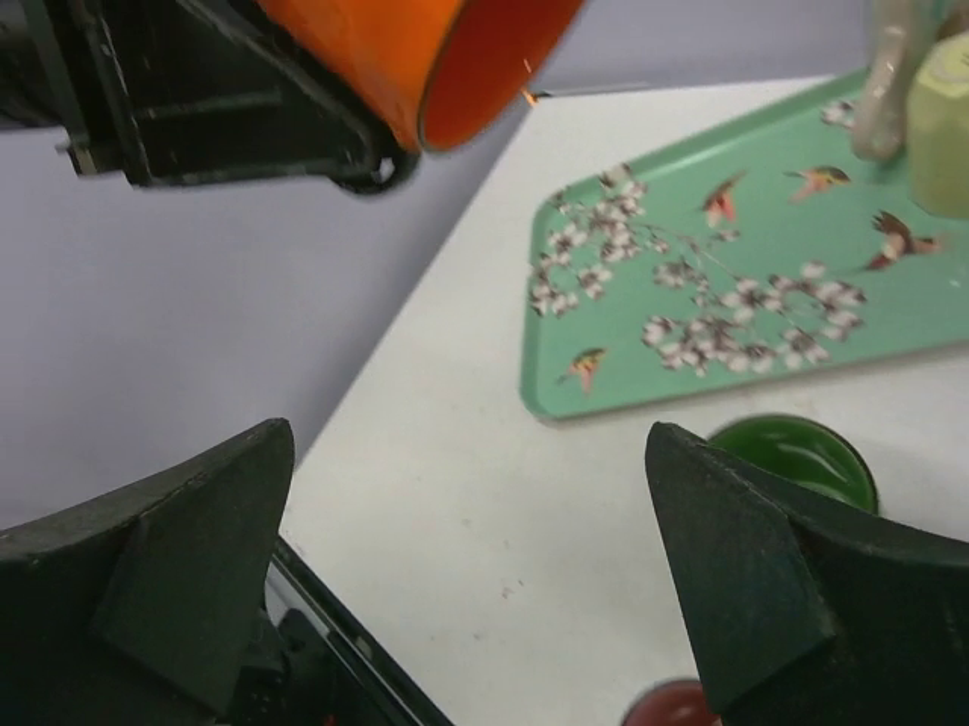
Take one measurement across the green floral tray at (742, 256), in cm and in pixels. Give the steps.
Actual span ≈ 36.1 cm
Edges: (529, 281), (917, 206)
Apparent span = √((917 - 529)² + (281 - 206)²) = 395 px
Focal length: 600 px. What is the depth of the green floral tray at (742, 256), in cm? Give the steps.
Distance = focal length × actual span / apparent span = 600 × 36.1 / 395 = 54.8 cm
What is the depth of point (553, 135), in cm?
80.8
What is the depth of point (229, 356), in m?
0.716
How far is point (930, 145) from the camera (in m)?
0.412
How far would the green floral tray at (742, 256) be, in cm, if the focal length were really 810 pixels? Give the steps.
Distance = focal length × actual span / apparent span = 810 × 36.1 / 395 = 74.0 cm
